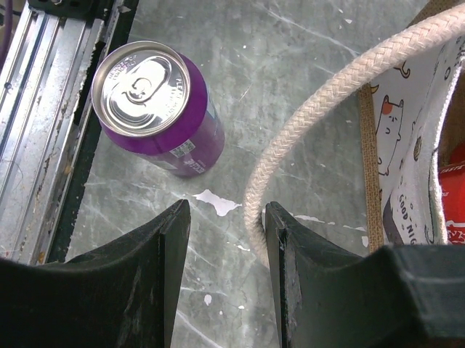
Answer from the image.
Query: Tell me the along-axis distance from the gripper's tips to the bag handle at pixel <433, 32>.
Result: Approximately 1.2 cm.
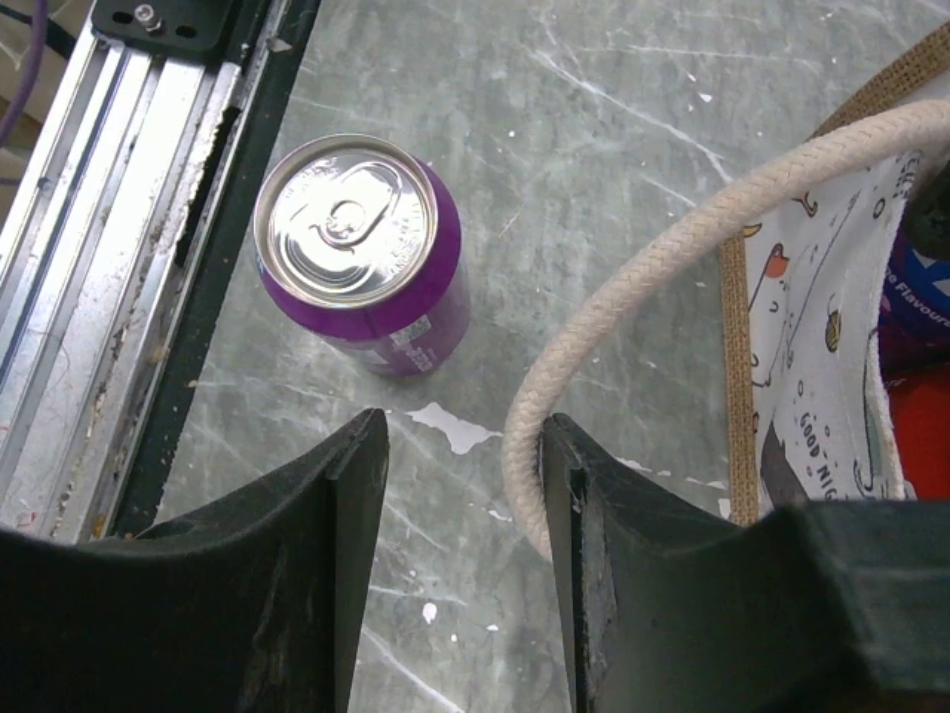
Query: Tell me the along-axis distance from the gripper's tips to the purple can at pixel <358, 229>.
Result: Approximately 5.2 cm.
